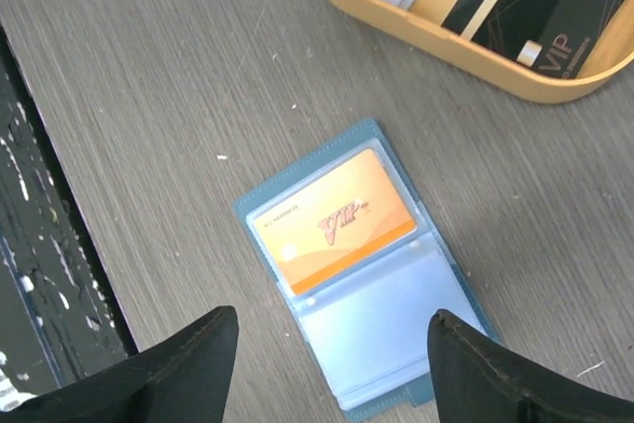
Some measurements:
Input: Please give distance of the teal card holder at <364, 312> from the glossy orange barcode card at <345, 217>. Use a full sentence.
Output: The 3D distance between the teal card holder at <364, 312> and the glossy orange barcode card at <345, 217> comes to 5.7 centimeters.
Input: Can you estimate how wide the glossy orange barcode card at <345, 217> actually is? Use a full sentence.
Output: The true width of the glossy orange barcode card at <345, 217> is 5.5 centimeters.
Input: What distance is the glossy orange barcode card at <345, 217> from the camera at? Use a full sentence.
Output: The picture puts the glossy orange barcode card at <345, 217> at a depth of 27.6 centimeters.
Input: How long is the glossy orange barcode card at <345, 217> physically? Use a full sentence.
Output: End to end, the glossy orange barcode card at <345, 217> spans about 8.5 centimeters.
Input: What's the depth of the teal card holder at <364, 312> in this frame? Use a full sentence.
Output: The camera depth at the teal card holder at <364, 312> is 27.3 centimeters.
